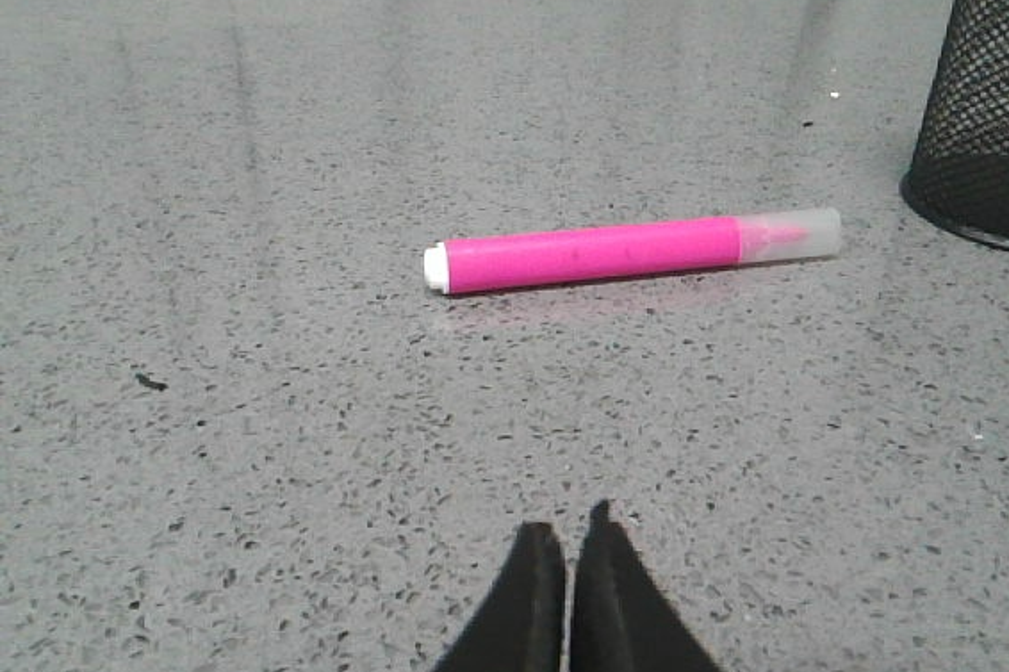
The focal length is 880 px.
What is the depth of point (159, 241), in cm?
28.3
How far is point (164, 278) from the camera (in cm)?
26.4
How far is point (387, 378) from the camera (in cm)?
22.8
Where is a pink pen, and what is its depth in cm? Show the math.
Pixel: (473, 264)
Edges: (424, 269), (840, 232)
Apparent size = √((840 − 424)² + (269 − 232)²) = 418 px
True size ≈ 13.2 cm
Distance = focal length × true size ÷ apparent size = 880 × 13.2 ÷ 418 = 27.8 cm
